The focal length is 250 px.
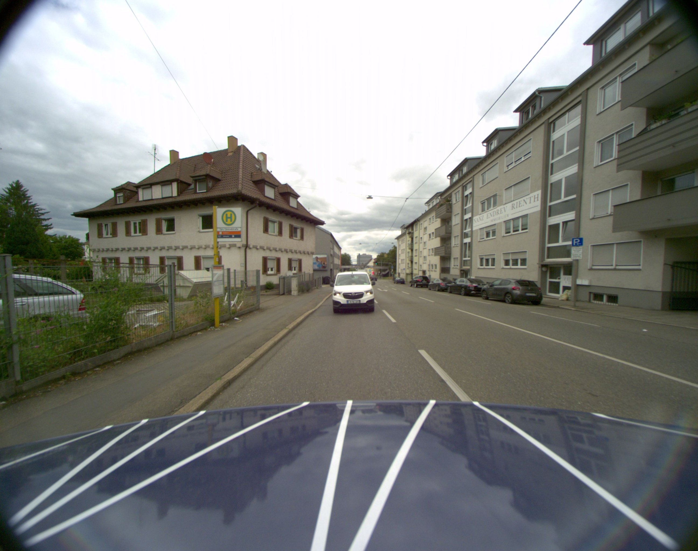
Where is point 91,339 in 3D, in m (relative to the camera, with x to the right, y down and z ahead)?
(-3.92, 0.92, 3.71)

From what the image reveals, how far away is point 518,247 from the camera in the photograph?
1929 centimetres

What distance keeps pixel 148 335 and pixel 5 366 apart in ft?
8.23

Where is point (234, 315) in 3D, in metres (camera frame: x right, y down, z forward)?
(-3.88, 1.25, 8.20)

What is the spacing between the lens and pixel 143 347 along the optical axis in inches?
184

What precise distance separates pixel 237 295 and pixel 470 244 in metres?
26.1

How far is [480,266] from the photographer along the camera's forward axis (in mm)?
25201

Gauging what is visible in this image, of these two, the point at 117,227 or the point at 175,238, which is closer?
the point at 175,238

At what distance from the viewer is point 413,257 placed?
2086 inches

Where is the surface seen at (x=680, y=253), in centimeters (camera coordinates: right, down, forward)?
(1373, -104, 1018)

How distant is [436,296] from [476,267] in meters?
10.3

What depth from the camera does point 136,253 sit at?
19773 millimetres

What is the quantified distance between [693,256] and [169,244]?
1132 inches

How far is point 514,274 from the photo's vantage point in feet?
64.6

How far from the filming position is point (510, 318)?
30.7 ft

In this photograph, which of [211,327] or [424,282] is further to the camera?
[424,282]

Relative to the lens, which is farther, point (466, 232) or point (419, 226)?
point (419, 226)

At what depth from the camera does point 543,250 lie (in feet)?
54.6

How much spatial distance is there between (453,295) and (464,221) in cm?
1257

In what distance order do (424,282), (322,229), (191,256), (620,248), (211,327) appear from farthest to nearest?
(322,229) > (424,282) > (191,256) > (620,248) > (211,327)

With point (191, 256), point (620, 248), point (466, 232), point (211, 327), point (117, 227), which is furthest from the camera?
point (466, 232)

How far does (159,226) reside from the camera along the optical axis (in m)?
18.3

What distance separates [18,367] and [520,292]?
17.0 metres
